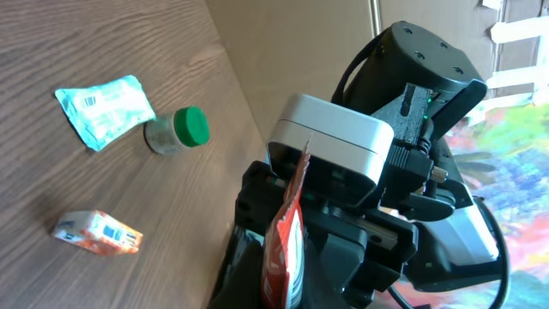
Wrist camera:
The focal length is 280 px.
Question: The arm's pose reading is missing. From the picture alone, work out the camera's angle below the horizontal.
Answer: 17°

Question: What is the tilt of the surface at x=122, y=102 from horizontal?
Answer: 10°

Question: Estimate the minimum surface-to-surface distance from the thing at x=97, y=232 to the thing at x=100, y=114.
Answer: 3 inches

